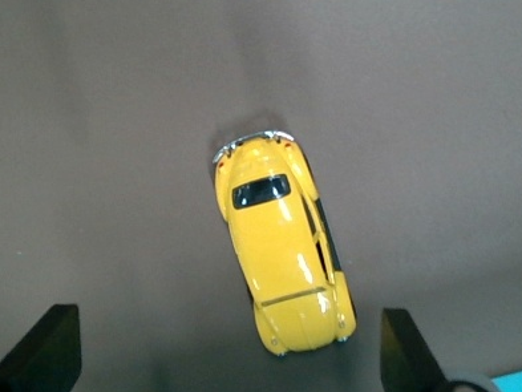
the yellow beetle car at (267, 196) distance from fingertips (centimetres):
7
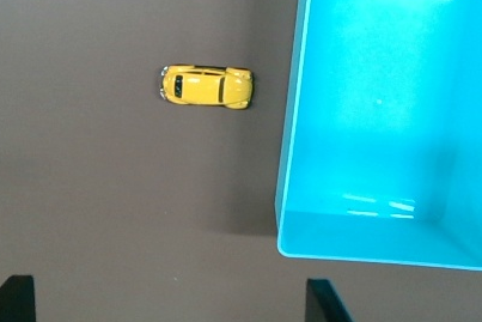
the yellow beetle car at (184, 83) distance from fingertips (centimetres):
38
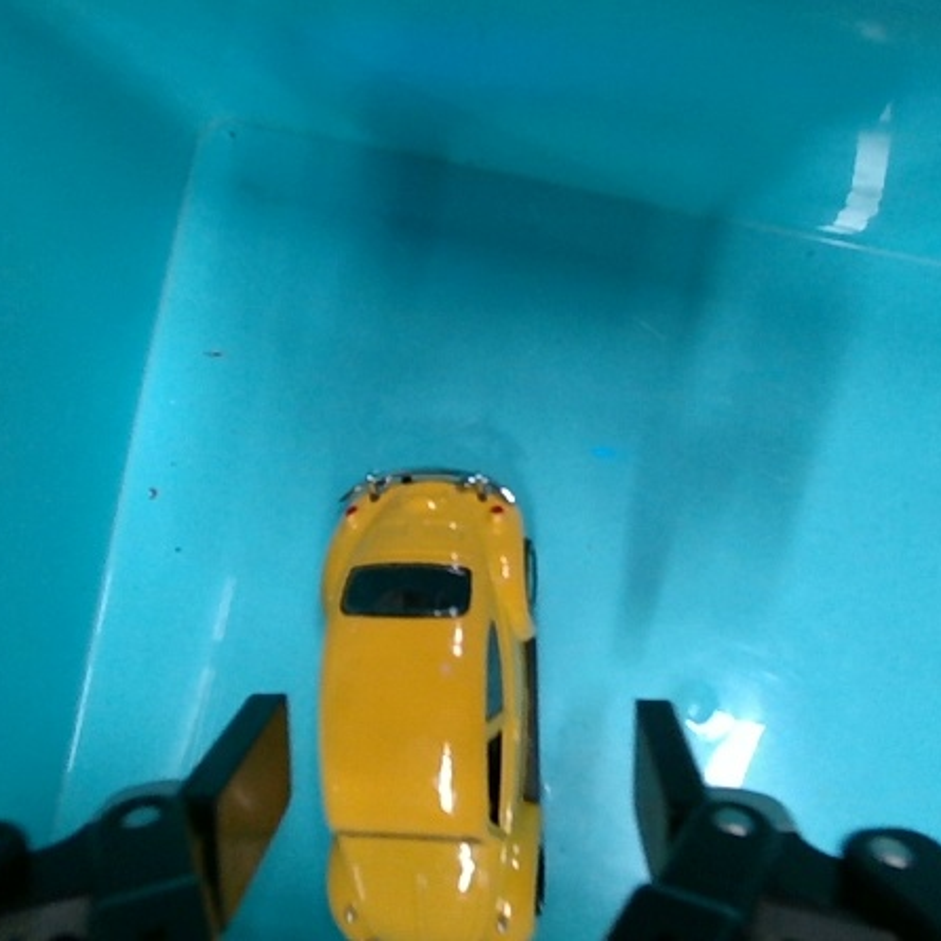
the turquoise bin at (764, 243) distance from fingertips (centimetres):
12
